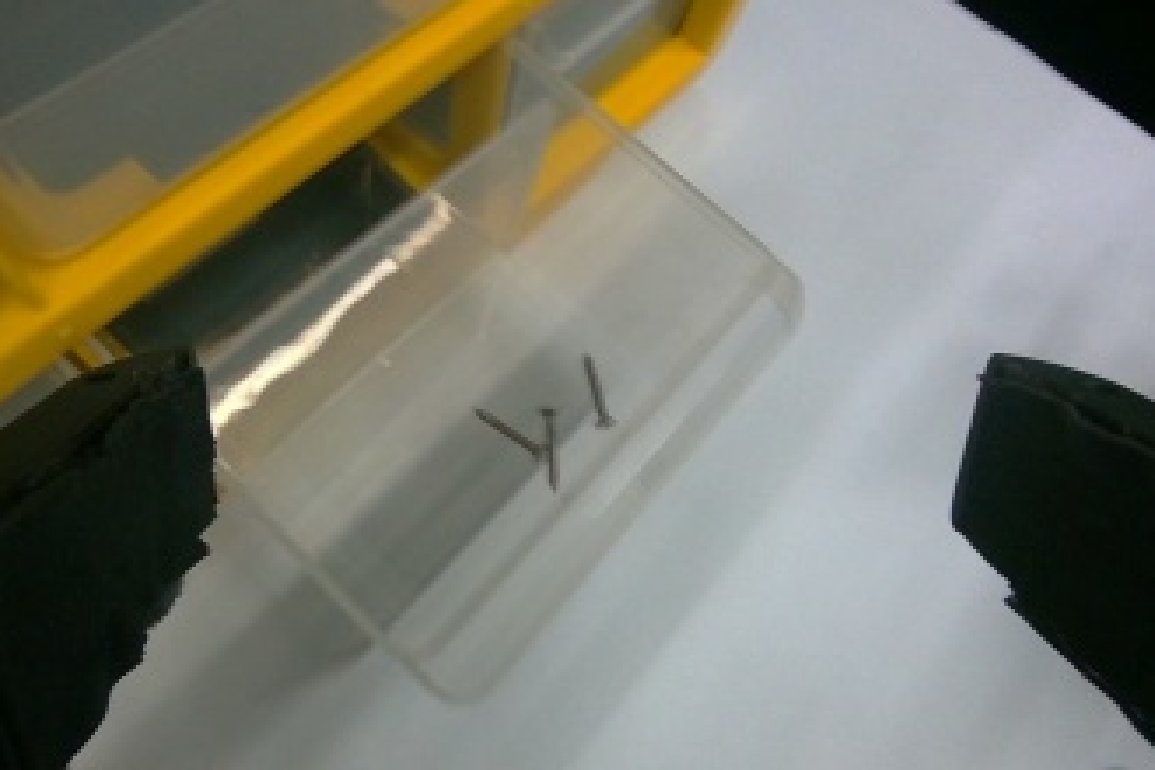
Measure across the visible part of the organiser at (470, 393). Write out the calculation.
Real size ~ 8.0 cm
Edges: (350, 249), (638, 504)
Size in pixels = sqrt((638 - 350)**2 + (504 - 249)**2) = 385 px
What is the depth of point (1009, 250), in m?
0.316
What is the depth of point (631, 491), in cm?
15.0
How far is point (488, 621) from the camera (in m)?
0.134
